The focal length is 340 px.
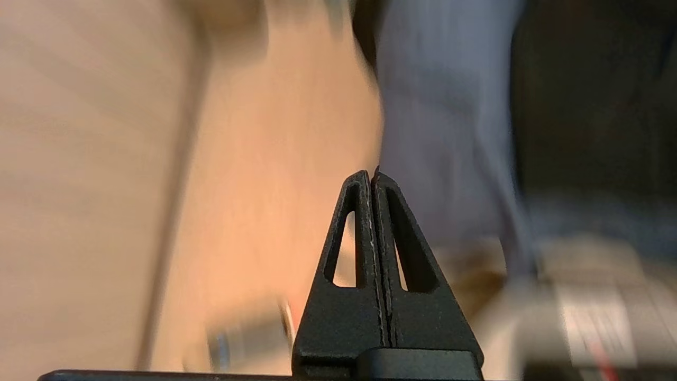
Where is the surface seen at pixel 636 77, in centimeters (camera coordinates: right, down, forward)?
(28.3, -11.2, 32.4)

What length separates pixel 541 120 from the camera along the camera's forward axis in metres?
0.33

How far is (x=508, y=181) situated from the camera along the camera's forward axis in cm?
34.4

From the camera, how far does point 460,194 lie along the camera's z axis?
36.8 centimetres

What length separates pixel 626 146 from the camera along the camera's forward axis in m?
0.32

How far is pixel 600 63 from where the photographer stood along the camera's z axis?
33.0 cm

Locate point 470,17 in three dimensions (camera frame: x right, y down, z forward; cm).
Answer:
(14.4, -19.5, 37.3)

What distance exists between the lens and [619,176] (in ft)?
1.06

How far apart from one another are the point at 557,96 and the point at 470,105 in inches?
3.14

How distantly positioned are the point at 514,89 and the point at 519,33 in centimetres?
6.1

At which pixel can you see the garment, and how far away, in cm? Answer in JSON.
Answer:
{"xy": [592, 95], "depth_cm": 32.7}

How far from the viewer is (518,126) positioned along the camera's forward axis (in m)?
0.33

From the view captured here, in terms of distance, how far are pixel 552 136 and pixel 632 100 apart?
0.260 ft

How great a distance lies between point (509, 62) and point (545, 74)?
0.04m

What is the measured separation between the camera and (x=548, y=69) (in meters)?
0.34
